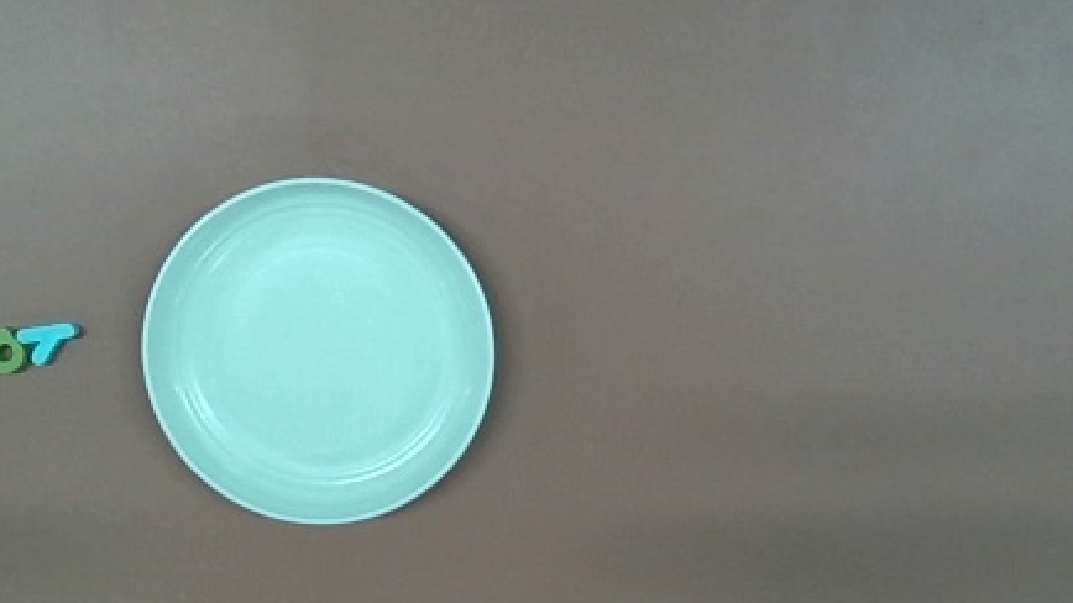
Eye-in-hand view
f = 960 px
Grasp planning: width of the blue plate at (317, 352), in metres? 0.198 metres
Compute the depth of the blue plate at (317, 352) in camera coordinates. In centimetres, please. 55.9 centimetres
